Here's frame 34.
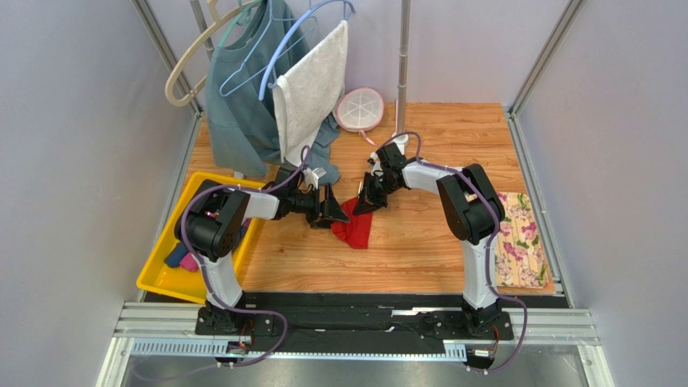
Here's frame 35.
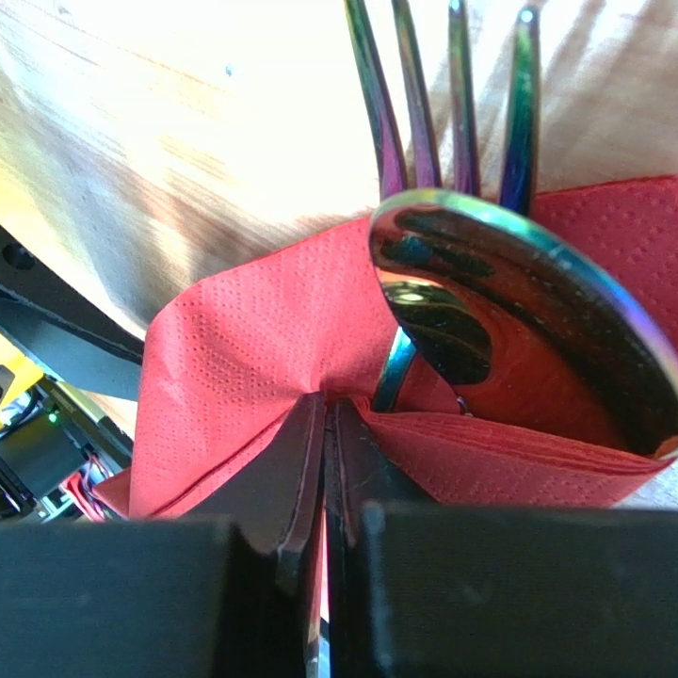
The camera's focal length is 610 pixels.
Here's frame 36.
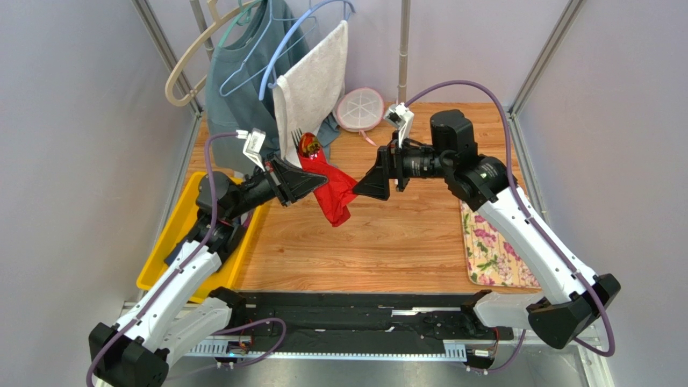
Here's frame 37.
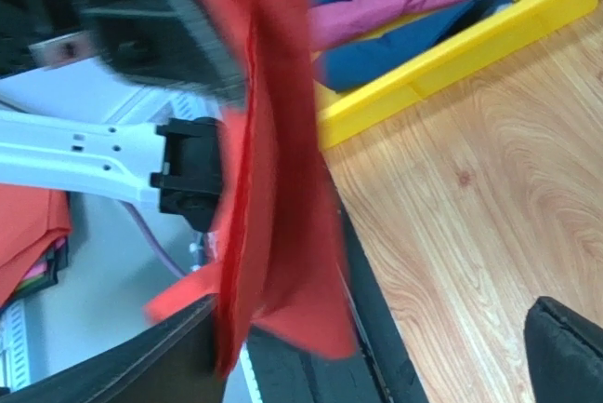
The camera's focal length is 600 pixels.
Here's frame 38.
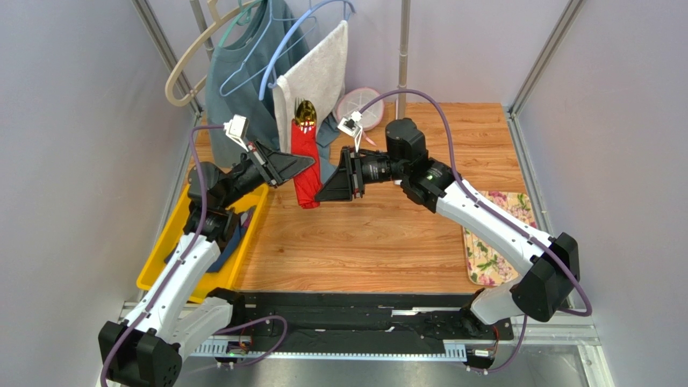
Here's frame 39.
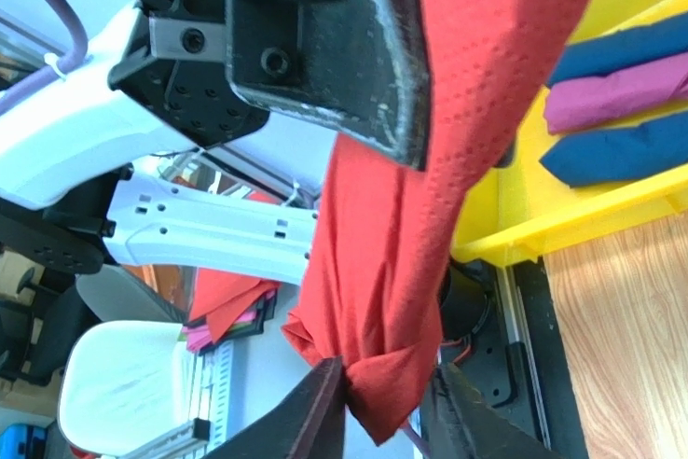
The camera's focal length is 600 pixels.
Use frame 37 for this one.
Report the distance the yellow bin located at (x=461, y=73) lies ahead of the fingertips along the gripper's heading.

about 387 millimeters

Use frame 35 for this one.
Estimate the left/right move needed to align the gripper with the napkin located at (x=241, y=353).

left: 17 millimeters

